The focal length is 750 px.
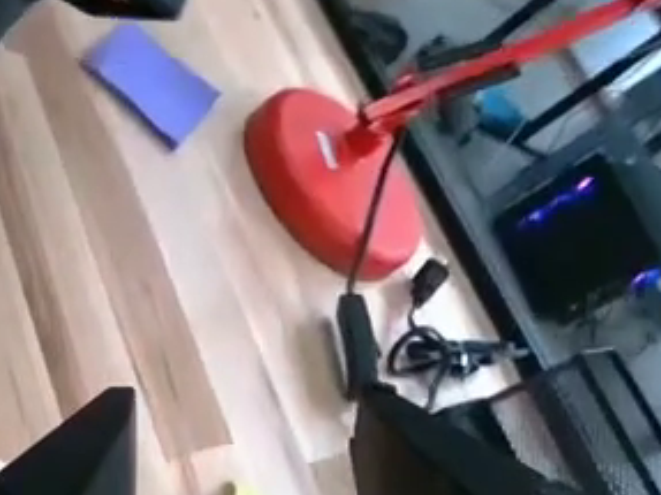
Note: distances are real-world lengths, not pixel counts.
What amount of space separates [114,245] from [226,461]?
0.389ft

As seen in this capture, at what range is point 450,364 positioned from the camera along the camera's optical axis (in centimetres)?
50.6

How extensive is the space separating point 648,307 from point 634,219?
637 mm

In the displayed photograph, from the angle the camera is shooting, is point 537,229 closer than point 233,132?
No

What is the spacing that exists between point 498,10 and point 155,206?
207.77 inches

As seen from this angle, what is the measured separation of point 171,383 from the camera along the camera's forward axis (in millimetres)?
340

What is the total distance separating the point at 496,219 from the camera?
126.86 inches

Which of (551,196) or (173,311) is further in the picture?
(551,196)

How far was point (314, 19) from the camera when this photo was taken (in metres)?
0.704

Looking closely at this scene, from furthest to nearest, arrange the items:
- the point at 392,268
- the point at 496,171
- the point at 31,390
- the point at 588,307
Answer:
the point at 496,171 > the point at 588,307 > the point at 392,268 > the point at 31,390

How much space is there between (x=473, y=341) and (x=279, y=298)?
0.167 metres

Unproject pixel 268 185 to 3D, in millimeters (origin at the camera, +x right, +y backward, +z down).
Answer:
(-41, -481, -39)

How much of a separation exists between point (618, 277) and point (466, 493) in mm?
3023

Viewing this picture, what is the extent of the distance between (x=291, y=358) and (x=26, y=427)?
17.3 cm

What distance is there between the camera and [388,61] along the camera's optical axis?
0.744m

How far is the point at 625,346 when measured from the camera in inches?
134.00

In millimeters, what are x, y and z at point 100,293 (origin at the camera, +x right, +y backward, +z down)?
(-107, -337, 21)

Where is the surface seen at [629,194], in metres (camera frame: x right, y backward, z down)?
(1.050, -2.946, -0.184)

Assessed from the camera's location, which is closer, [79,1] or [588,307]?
[79,1]

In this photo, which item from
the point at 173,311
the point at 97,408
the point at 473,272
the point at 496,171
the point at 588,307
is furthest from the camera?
the point at 496,171

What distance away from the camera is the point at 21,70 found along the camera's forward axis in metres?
0.379

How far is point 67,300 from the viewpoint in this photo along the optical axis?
1.051 feet

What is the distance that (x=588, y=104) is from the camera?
3669 millimetres
